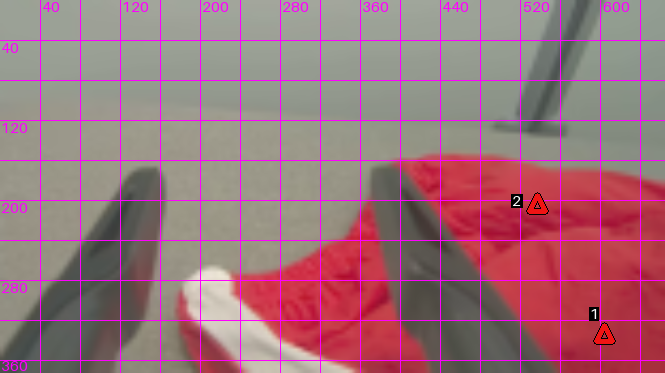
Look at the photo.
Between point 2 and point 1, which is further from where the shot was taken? Point 2
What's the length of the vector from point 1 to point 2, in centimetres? About 8.9 centimeters
